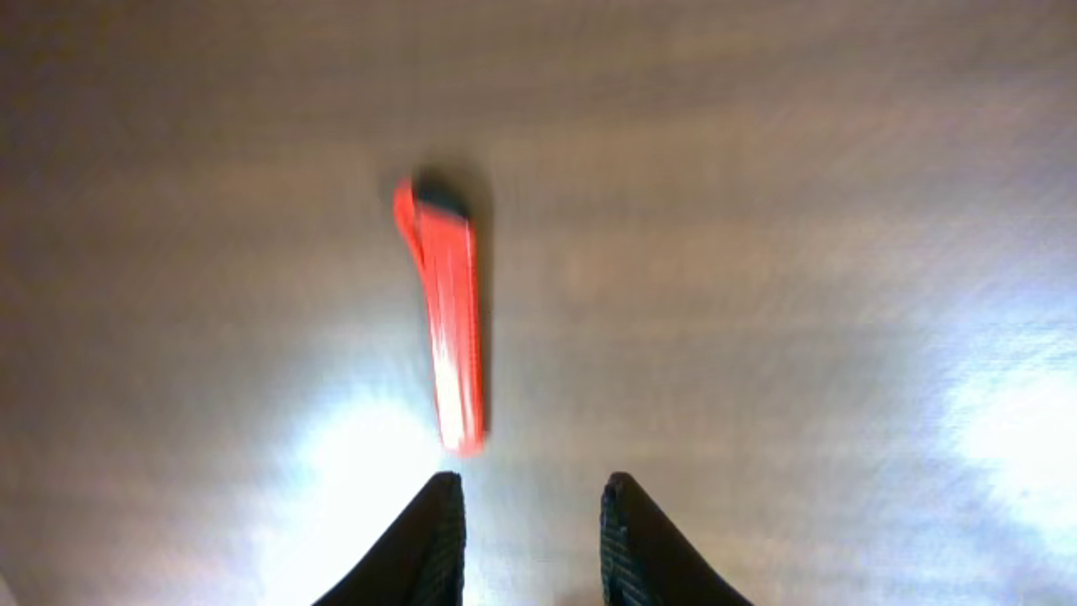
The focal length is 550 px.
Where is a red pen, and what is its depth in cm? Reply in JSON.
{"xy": [435, 224], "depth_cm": 25.0}
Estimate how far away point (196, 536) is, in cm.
38.2
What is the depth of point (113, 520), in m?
0.394
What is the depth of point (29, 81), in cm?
28.4
